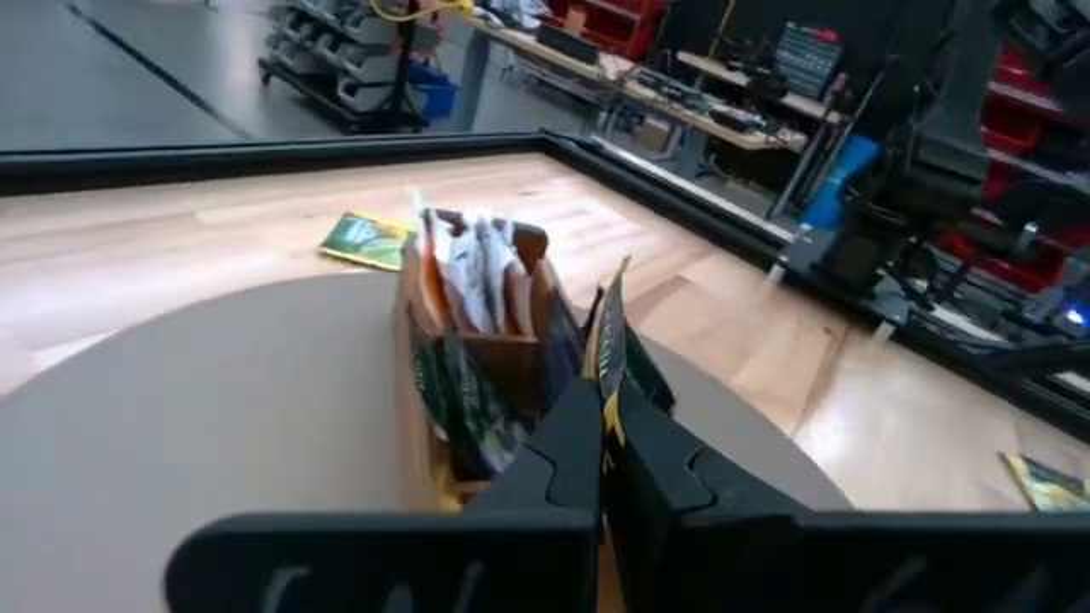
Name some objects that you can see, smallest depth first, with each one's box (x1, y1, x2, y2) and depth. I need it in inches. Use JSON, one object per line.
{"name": "dark green tea packet", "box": [409, 317, 489, 478], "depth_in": 7.1}
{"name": "dark green tea packet", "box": [443, 332, 528, 478], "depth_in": 7.8}
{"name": "white orange tea packet", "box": [436, 228, 496, 334], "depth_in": 9.0}
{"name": "white orange tea packet", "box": [405, 184, 450, 329], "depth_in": 9.4}
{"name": "green yellow tea packet", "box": [318, 211, 412, 271], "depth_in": 14.2}
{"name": "wooden workbench", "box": [0, 155, 1090, 509], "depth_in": 14.7}
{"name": "wooden workbench", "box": [453, 17, 807, 175], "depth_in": 76.4}
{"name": "black storage rack", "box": [257, 0, 429, 135], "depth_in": 115.1}
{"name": "blue bin", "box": [407, 61, 458, 119], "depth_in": 124.0}

